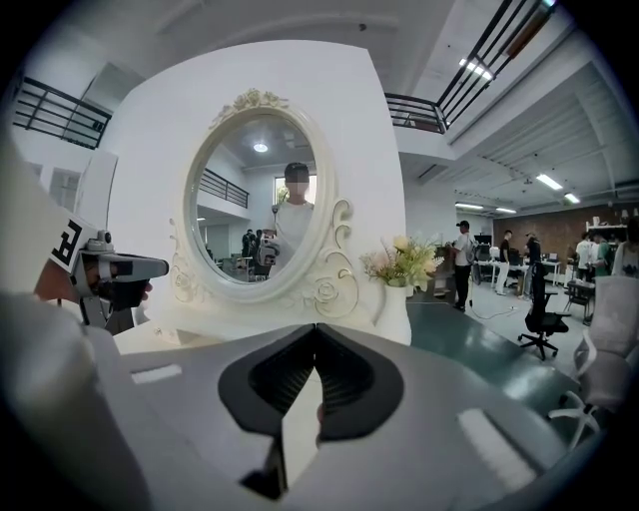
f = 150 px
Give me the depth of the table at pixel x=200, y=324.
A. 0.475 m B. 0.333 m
B.

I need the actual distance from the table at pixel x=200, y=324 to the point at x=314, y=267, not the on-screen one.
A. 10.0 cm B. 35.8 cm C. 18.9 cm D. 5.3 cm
B.

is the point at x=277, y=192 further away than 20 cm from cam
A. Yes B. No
A.

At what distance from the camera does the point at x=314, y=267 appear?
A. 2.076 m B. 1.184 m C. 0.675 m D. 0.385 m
D.

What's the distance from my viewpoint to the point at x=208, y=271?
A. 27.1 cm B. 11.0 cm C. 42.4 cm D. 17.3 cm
C.

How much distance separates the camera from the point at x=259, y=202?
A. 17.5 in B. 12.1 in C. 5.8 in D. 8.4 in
A.

